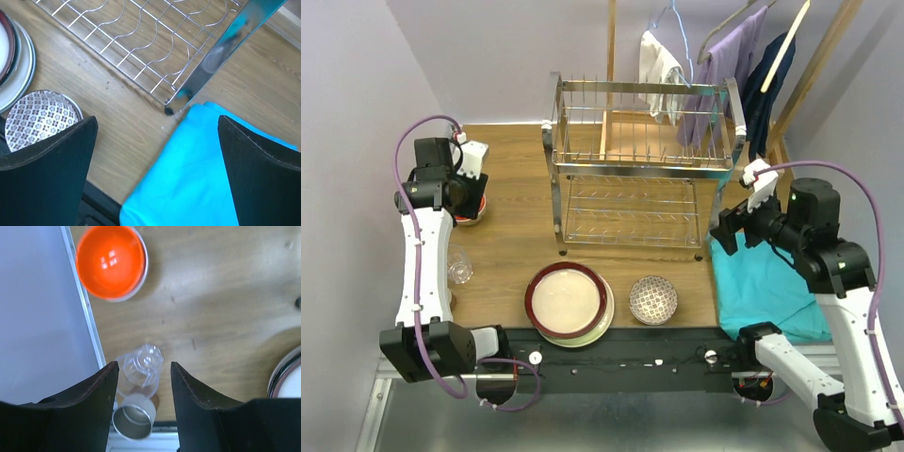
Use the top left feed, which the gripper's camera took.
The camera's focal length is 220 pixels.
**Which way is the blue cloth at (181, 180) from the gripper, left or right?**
Right

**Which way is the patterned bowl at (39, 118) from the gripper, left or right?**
Left

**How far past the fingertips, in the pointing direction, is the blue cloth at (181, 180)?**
Roughly 0.046 metres

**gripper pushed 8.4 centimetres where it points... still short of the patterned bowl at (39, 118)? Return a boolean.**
True

